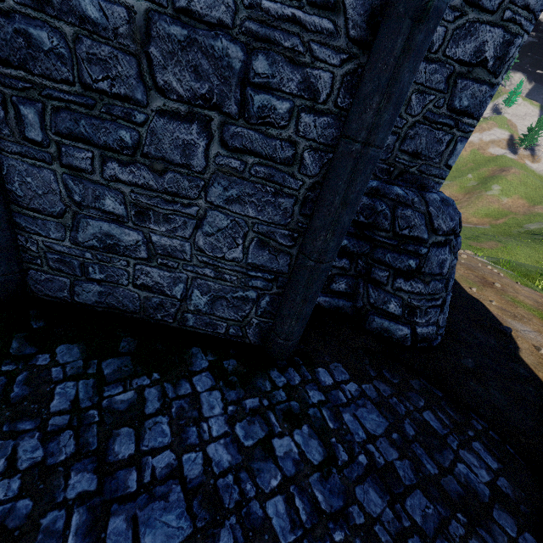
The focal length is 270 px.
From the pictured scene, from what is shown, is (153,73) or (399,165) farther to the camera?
(399,165)

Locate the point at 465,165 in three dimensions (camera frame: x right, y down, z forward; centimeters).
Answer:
(4405, -2419, 6169)

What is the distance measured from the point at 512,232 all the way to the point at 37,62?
57.6 metres

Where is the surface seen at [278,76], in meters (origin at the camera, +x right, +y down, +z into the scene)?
(0.07, -1.85, 2.58)

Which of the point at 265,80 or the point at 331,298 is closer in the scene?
the point at 265,80

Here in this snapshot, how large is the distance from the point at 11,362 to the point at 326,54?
466cm

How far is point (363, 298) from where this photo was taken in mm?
5527

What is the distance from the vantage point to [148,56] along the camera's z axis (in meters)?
2.52

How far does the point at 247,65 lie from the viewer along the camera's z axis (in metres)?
2.54

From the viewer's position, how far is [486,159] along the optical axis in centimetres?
6150

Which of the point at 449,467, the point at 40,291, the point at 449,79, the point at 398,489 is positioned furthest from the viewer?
the point at 449,79

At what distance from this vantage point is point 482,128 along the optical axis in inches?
2596

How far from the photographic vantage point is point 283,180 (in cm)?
305

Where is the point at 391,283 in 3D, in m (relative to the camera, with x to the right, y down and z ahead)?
(2.31, 0.24, 5.23)

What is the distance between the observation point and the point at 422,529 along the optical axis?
286 cm

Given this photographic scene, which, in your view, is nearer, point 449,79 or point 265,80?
point 265,80

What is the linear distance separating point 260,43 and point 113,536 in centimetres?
441

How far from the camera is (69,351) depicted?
3418mm

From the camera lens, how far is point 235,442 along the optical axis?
3090mm

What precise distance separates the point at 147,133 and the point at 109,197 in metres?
0.91

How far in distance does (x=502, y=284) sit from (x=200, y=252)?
39.1 ft

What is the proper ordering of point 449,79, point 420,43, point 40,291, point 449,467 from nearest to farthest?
point 420,43 < point 449,467 < point 40,291 < point 449,79

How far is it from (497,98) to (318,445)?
103031 millimetres
